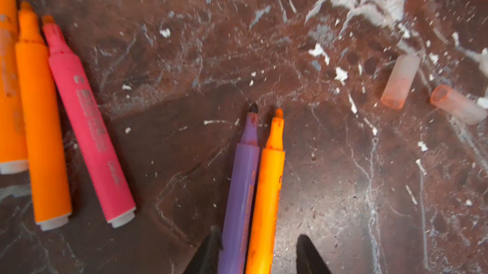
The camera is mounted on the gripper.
To set a block down between the purple pen @ (245, 163) and the pink pen @ (108, 180) in the image, which side of the purple pen @ (245, 163) should it go on, left or right?
A) right
B) left
B) left
Suppose someone mistakenly exchanged the positions of the purple pen @ (245, 163) and the pink pen @ (108, 180). Would the purple pen @ (245, 163) end up on the right or left of the pink pen @ (108, 180) from this camera's view?
A) right
B) left
B) left
